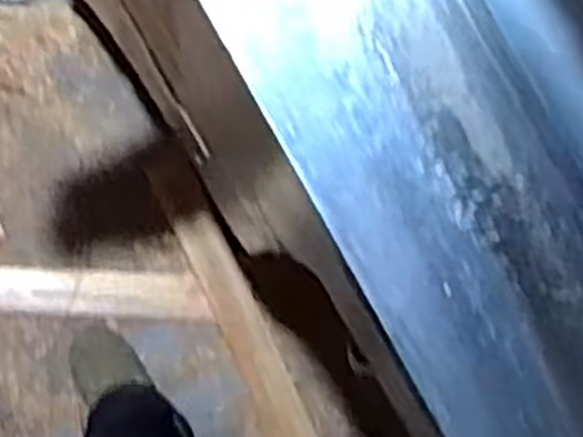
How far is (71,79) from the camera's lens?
4.328 feet

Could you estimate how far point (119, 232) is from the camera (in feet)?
4.301

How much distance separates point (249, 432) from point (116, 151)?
43.6 centimetres

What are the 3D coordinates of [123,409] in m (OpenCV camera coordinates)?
(-0.220, 0.250, 1.221)

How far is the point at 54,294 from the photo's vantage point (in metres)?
1.288

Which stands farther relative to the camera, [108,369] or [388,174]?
[108,369]

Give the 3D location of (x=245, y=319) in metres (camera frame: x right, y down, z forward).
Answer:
(-0.063, 0.139, 1.295)

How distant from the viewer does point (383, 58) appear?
1.820 ft

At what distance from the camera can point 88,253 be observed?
1.305 metres

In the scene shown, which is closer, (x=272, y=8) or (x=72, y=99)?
(x=272, y=8)

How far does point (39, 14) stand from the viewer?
130.6 centimetres

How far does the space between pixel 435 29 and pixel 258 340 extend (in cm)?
80.4

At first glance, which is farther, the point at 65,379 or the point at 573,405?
the point at 65,379

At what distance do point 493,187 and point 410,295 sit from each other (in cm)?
8.1

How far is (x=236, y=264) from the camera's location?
1.296 meters

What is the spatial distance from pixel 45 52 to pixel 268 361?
538mm

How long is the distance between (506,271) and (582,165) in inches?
2.98

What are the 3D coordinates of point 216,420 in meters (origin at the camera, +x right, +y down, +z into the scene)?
(-0.106, 0.284, 1.316)

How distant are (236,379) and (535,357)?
0.798m

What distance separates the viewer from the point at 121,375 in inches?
50.79

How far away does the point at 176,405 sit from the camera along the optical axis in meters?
1.331
